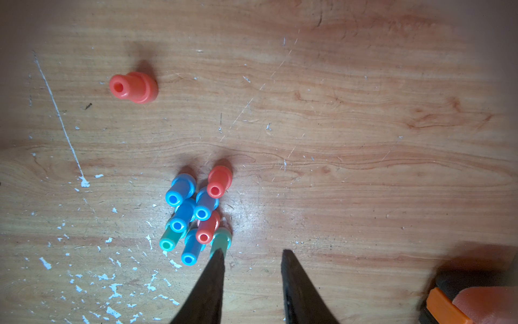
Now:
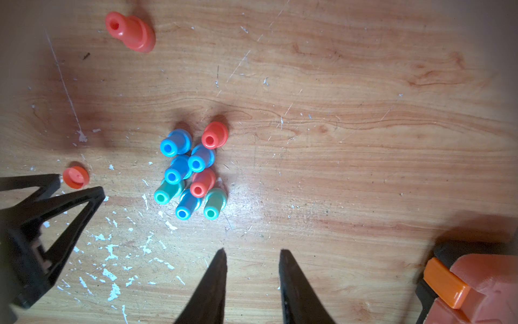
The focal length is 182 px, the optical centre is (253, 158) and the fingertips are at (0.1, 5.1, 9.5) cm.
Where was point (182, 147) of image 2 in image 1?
[187, 193]
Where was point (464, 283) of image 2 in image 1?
[466, 317]
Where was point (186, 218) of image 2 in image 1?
[192, 263]
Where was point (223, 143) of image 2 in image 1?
[227, 187]
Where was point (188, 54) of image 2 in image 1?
[192, 103]
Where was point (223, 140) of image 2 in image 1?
[227, 185]
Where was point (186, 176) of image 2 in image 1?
[191, 219]
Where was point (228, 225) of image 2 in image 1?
[233, 262]
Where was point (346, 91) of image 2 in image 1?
[347, 135]
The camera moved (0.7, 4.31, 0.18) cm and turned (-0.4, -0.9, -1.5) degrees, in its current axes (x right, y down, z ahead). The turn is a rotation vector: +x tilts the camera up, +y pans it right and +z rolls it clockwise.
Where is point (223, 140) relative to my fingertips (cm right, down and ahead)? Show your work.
Match in image 1: (227, 185)
Lens distortion: small
Without the rotation = (227, 185) rotated by (0.4, 0.9, 1.5) degrees = (229, 183)
Shift in y = 183 − 140 = 43 px
Pixels from centre = 183 − 158 = 25 px
Depth = (focal length × move down − pixels from centre × move ahead) / shift = (182 × 4.31 − 25 × 0.18) / 43 = (784.42 − 4.5) / 43 = 779.92 / 43 = 18.1 cm
Right of the camera ≈ -3.0 cm
Down from the camera ≈ -1.6 cm
Offset = (right, down, depth) − fingertips = (-3.0, -1.6, 18.1) − (0.1, 5.1, 9.5) = (-3.1, -6.7, 8.6) cm
Between the fingers? no
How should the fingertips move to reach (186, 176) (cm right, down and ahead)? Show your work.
Match in image 1: (191, 219)
Lens distortion: small, but non-square pixels can throw off triangulation
Depth ≈ 20.5 cm
Right of the camera = (x − centre x) × depth / focal length = (186 − 253) × 20.5 / 182 = -7.5 cm
Down from the camera = (y − centre y) × depth / focal length = (176 − 158) × 20.5 / 182 = 2.0 cm
Offset = (right, down, depth) − fingertips = (-7.5, 2.0, 20.5) − (0.1, 5.1, 9.5) = (-7.6, -3.1, 11.0) cm
Between the fingers? no
